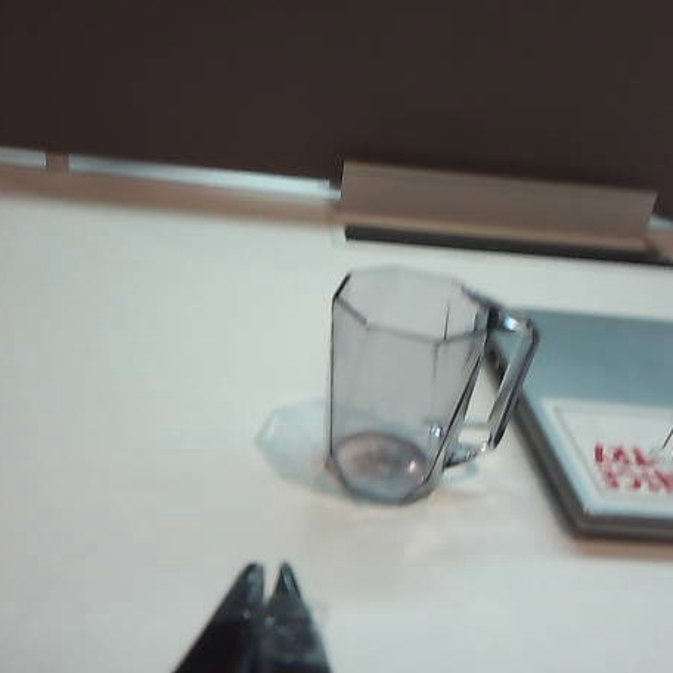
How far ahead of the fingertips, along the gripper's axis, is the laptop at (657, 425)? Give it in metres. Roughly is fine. 0.27
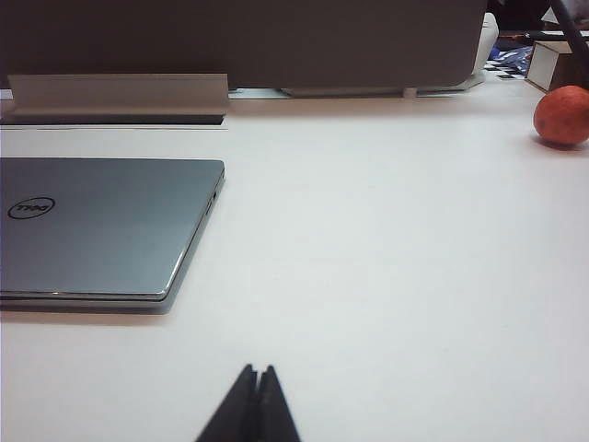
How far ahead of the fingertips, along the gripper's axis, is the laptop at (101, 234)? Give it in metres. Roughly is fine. 0.24
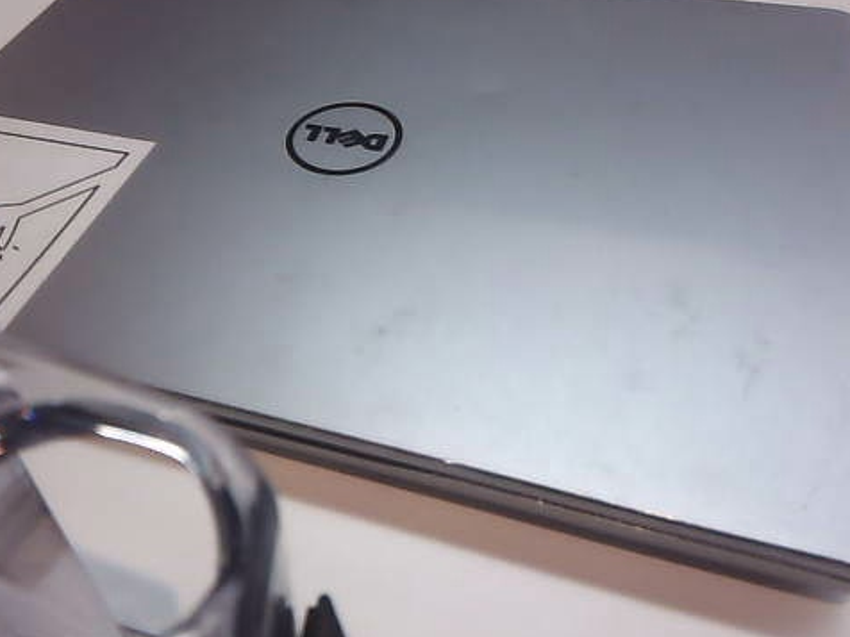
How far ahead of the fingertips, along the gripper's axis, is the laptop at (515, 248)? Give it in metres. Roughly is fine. 0.15
